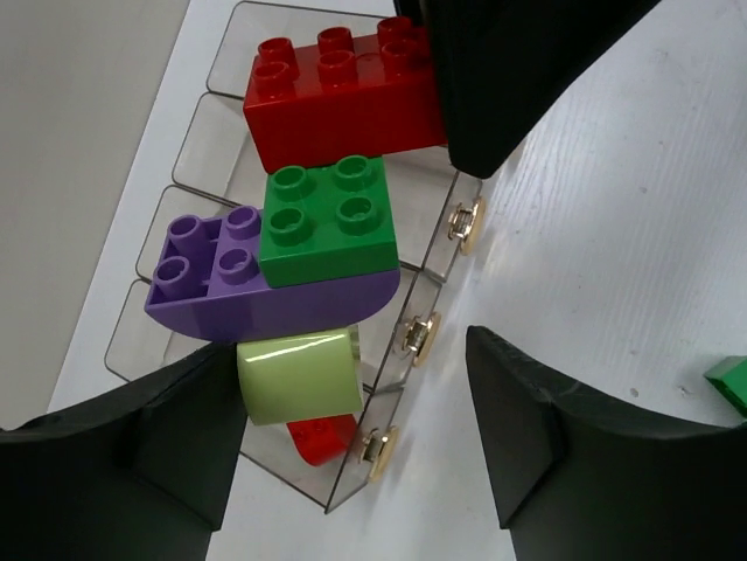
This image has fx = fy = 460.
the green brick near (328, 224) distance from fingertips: 5 cm
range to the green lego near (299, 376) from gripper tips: 3 cm
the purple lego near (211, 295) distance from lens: 11 cm
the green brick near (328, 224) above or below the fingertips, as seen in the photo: Above
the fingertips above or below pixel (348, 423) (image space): Above
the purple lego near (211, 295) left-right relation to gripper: Left
